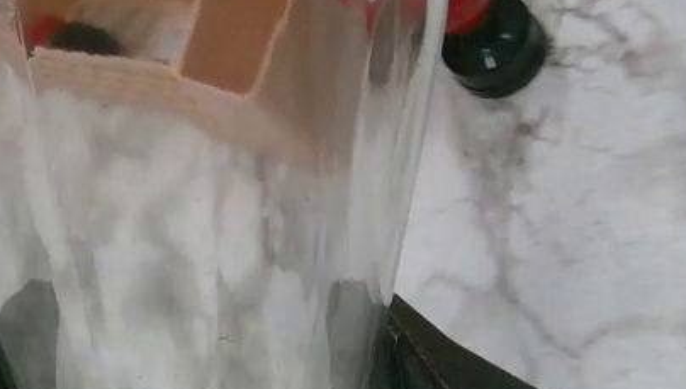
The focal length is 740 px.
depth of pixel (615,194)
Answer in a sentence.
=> Along the camera's viewing axis, pixel (615,194) is 288 mm out.
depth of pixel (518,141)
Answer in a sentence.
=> Along the camera's viewing axis, pixel (518,141) is 316 mm out.
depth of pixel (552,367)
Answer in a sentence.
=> Along the camera's viewing axis, pixel (552,367) is 278 mm out.
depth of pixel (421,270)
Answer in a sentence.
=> Along the camera's viewing axis, pixel (421,270) is 319 mm out.
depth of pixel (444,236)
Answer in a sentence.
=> Along the camera's viewing axis, pixel (444,236) is 319 mm out.
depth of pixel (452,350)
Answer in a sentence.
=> Along the camera's viewing axis, pixel (452,350) is 108 mm out.
